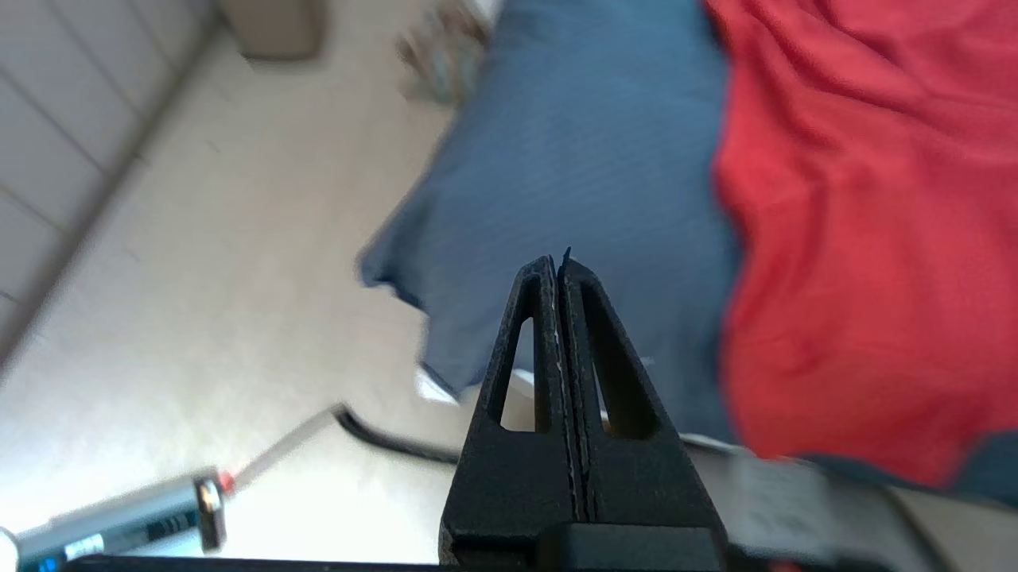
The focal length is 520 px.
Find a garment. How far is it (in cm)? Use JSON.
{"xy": [868, 160], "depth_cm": 31.8}
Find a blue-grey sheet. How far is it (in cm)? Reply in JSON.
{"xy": [570, 168], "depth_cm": 33.2}
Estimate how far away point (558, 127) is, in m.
0.335
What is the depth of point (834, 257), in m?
0.317
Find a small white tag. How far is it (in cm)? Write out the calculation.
Position in the image: (782, 521)
Opposite edges: (737, 508), (829, 510)
Size in pixels = sqrt((829 - 737)^2 + (510 - 508)^2) = 92 px
Actual size: about 10.3 cm
Depth = focal length * actual size / size in pixels = 520 * 10.3 / 92 = 58.2 cm
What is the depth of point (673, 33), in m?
0.358
